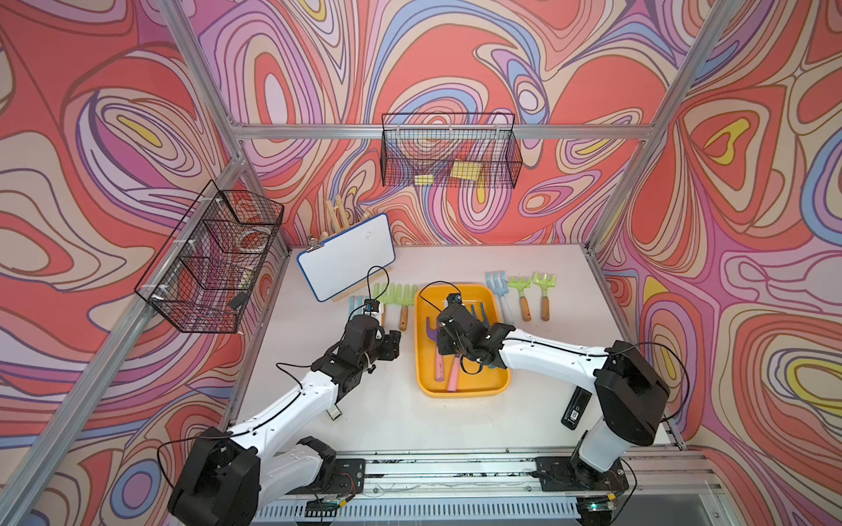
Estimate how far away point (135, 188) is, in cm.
62.6
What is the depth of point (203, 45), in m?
0.763
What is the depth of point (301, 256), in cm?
87.9
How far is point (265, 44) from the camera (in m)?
0.766
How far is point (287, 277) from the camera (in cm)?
115.2
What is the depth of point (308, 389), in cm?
54.4
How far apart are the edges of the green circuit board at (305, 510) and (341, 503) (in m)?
0.087
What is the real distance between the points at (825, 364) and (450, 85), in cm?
93.7
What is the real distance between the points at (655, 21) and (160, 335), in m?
1.311
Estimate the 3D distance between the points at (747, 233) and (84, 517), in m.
1.319
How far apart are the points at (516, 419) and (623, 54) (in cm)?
95.1
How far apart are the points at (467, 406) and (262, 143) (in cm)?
95.3
